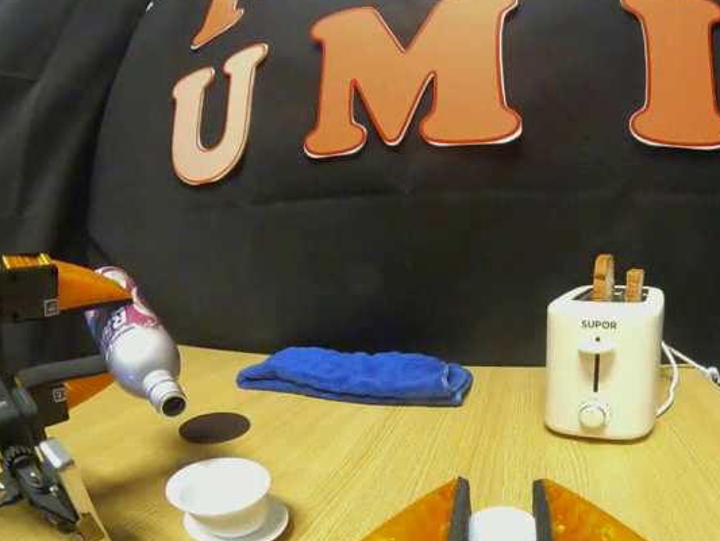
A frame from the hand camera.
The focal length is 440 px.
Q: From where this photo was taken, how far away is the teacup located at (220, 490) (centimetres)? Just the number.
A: 27.2
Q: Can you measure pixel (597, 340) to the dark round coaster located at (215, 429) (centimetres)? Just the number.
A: 45.9
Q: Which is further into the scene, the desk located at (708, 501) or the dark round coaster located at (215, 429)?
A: dark round coaster
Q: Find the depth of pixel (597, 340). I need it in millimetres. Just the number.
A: 345
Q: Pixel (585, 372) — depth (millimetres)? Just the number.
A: 358
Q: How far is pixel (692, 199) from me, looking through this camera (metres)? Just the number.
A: 0.436
